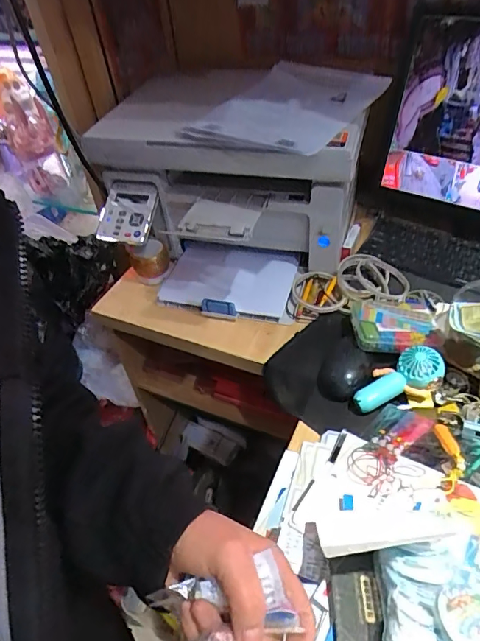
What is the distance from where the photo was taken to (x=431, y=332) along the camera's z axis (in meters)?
0.631

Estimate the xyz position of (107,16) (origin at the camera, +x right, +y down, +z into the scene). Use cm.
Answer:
(-23.2, -53.3, 80.7)

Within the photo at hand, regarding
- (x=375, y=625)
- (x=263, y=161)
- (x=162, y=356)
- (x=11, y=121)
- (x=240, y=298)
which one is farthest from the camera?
(x=11, y=121)

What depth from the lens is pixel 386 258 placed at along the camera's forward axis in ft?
2.488

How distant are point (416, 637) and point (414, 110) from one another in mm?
726

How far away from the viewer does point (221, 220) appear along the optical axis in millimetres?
668

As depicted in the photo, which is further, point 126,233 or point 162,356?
point 162,356

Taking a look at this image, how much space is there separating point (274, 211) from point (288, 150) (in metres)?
0.143

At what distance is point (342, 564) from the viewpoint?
39.5 cm

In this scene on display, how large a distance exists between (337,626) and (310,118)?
60.9 centimetres

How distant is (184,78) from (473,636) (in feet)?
3.357

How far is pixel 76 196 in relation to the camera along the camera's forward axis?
1.024 m

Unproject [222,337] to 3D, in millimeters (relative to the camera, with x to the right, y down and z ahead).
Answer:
(-27, 26, 712)

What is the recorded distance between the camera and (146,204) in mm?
763

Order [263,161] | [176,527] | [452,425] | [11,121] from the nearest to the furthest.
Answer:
1. [176,527]
2. [452,425]
3. [263,161]
4. [11,121]

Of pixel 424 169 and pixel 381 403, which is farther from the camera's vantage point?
pixel 424 169

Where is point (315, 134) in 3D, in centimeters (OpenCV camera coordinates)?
(10.4, -25.7, 63.6)

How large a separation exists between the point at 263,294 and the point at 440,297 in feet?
0.894

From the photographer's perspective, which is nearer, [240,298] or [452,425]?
[452,425]

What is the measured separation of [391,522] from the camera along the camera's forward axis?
421 mm

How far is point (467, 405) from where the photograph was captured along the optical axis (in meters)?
0.576

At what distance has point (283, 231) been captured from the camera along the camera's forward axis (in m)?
0.764

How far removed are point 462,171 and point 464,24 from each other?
0.208 m
